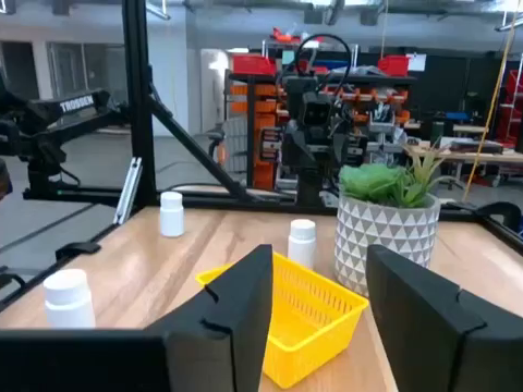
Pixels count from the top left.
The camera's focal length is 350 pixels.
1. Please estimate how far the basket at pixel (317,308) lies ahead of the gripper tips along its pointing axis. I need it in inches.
Estimated 8.9 in.
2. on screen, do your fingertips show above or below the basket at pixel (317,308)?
The fingertips appear above the basket at pixel (317,308) in the picture.
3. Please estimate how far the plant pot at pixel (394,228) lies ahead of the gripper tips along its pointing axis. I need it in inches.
Estimated 11.1 in.
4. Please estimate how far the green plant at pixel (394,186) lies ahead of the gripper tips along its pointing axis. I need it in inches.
Estimated 12.5 in.
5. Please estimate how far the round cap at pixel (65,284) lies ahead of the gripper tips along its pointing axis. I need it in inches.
Estimated 7.2 in.
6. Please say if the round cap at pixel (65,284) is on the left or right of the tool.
Should be left.
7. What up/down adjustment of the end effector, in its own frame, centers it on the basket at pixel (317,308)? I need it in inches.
In the tool frame, the vertical correction needed to align with the basket at pixel (317,308) is 7.7 in down.
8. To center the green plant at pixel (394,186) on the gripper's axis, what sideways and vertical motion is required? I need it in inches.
Move the gripper 5.0 in right and 3.3 in down.
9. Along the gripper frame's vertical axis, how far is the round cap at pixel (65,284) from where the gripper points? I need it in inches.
In the tool frame, the vertical correction needed to align with the round cap at pixel (65,284) is 5.4 in down.
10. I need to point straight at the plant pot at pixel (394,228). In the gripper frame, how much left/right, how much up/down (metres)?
To center the plant pot at pixel (394,228) on the tool axis, the gripper moves 0.120 m right and 0.124 m down.
